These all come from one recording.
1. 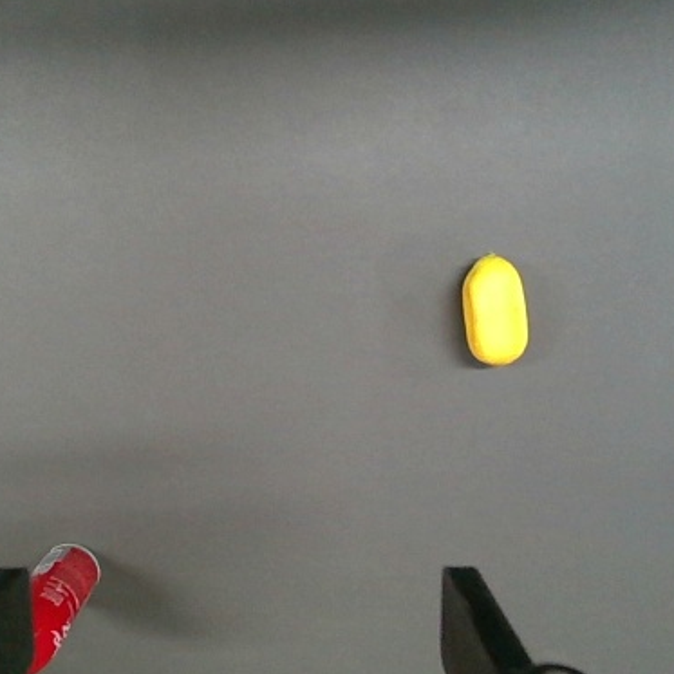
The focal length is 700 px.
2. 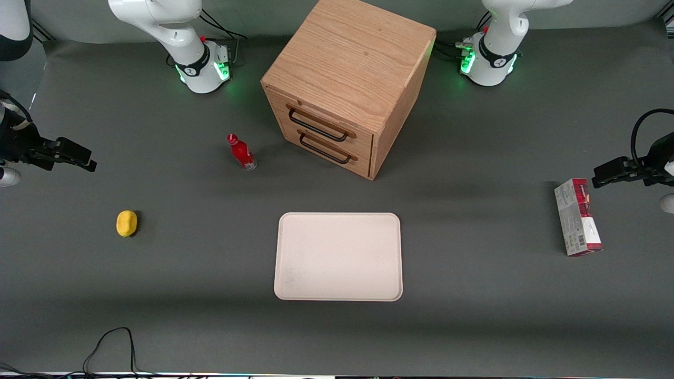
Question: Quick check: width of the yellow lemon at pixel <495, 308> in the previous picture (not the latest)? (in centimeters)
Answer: 4.9

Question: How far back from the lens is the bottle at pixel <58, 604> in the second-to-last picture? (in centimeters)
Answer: 53.9

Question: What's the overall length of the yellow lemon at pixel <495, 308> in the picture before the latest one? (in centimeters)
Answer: 8.7

